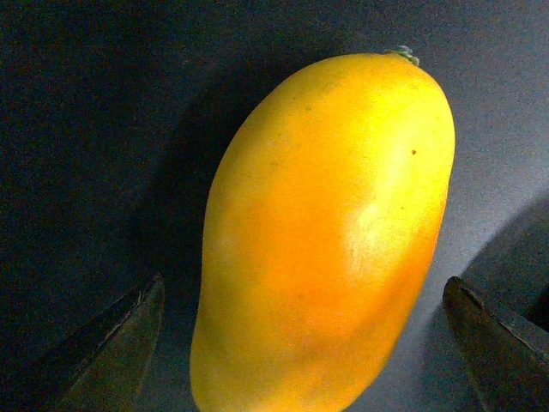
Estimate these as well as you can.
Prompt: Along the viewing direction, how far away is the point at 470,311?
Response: From where the picture was taken, the point at 470,311 is about 8.7 cm away.

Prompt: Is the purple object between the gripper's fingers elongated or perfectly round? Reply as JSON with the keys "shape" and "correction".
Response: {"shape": "elongated", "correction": "The object is yellow-orange, not purple."}

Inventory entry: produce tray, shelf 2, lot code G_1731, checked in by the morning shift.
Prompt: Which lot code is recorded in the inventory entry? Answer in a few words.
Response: Lot code G_1731

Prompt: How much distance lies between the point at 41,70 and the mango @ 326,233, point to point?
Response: Measured point to point, the point at 41,70 and the mango @ 326,233 are 12.1 cm apart.

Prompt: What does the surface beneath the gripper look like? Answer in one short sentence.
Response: It is a plain, dark surface.

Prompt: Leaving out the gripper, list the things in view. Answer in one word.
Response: Mango

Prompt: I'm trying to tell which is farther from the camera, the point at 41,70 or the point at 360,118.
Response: Measured from the camera, the farther of the point at 41,70 and the point at 360,118 is the point at 41,70.

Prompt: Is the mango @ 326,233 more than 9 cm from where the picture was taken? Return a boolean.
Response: false

